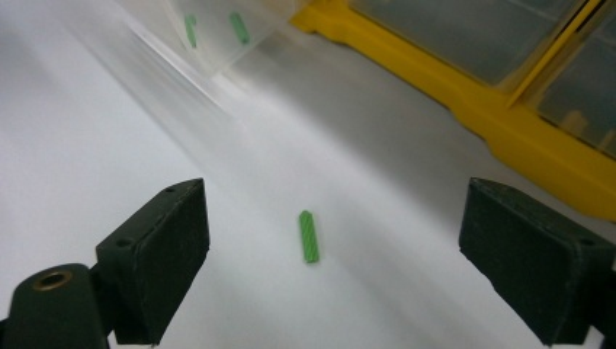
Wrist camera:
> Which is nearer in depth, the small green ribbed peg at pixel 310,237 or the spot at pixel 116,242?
spot at pixel 116,242
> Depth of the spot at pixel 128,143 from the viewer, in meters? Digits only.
0.188
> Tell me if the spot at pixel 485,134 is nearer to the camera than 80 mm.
no
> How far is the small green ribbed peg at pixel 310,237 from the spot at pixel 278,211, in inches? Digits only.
0.9
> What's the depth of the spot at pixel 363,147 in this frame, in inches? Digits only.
6.9
